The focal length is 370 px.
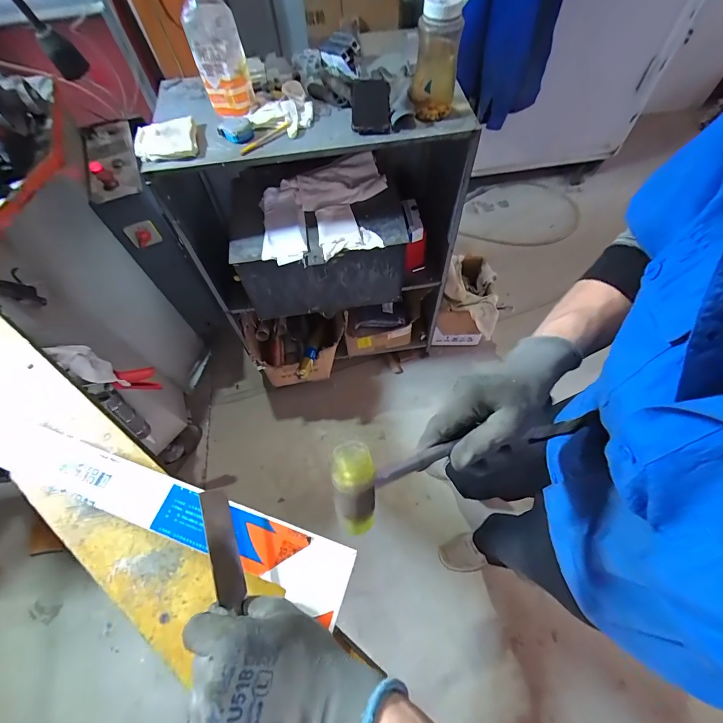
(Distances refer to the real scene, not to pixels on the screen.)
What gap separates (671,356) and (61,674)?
1.731 m

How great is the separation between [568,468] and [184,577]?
45.6cm

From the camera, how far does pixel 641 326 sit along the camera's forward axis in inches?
11.85

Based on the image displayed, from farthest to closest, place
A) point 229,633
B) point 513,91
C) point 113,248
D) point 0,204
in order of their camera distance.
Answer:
point 513,91 > point 113,248 > point 0,204 > point 229,633

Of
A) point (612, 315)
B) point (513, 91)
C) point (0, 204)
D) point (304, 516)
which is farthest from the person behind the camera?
point (513, 91)

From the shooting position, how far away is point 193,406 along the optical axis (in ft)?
4.985

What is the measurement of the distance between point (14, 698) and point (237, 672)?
148.4 centimetres

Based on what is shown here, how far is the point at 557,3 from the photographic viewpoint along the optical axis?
120.8 centimetres

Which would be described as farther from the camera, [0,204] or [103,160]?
[103,160]

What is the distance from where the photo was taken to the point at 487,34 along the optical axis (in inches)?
45.39

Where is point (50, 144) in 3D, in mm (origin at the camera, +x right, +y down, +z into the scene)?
(-741, -516, 871)

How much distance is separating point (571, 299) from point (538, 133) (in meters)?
1.630

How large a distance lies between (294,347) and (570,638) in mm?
1329

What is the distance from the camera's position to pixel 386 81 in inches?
31.53

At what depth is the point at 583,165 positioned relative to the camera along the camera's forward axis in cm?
195.4

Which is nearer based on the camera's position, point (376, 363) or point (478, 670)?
point (478, 670)

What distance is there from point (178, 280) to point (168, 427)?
525mm

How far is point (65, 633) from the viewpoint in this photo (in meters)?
1.185

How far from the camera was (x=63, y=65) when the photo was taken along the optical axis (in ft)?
3.624

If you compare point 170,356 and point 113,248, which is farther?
point 170,356

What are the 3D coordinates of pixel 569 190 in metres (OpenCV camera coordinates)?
(1.108, -0.908, 1.943)

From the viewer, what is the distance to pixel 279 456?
55.54 inches

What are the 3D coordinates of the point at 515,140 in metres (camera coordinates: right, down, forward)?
(0.678, -0.974, 1.613)
